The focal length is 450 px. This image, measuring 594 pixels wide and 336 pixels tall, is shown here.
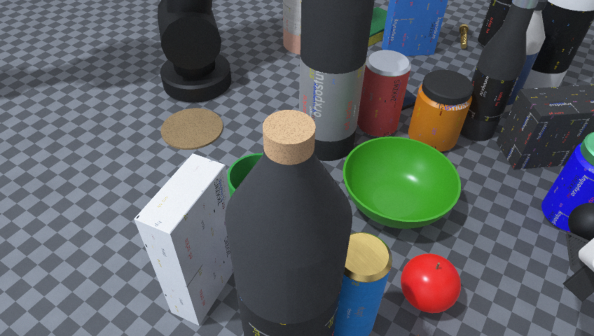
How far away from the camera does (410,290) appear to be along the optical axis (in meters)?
0.485

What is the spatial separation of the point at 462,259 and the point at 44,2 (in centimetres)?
103.3

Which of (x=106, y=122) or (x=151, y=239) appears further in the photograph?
(x=106, y=122)

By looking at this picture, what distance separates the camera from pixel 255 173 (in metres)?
0.277

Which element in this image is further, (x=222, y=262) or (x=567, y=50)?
(x=567, y=50)

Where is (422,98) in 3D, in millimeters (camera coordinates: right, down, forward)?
(181, -100, 646)

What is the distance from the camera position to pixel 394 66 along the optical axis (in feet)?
2.094

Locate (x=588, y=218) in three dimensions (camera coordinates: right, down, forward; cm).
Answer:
(28.8, 5.0, 44.4)

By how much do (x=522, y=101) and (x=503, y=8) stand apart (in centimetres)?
29.6

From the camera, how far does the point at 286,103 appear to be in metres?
0.773

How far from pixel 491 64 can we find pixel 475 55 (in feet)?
0.953

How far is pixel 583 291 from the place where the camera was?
0.371 metres

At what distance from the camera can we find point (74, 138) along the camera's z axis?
27.72 inches

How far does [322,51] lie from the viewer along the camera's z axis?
0.546m

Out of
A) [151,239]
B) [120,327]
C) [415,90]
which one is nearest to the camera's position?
[151,239]

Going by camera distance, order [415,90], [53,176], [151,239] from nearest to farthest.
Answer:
[151,239] → [53,176] → [415,90]

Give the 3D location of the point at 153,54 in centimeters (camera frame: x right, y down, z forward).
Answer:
(-28.0, -22.2, 87.7)

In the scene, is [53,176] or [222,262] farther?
[53,176]

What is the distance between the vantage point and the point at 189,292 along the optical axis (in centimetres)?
44.2

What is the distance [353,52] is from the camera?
1.801ft

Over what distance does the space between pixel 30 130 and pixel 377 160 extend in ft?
1.795

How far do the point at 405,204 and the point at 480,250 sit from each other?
0.364 feet

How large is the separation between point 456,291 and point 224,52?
0.628m
